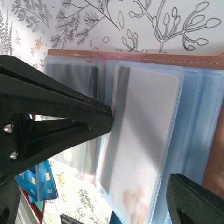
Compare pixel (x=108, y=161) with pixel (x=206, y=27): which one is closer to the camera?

pixel (x=206, y=27)

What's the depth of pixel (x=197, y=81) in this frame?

8.9 cm

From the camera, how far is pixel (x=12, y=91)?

9.6 cm

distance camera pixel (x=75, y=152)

17.7 cm

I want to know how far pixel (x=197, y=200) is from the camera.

7.2 cm

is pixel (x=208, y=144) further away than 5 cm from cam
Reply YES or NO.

YES

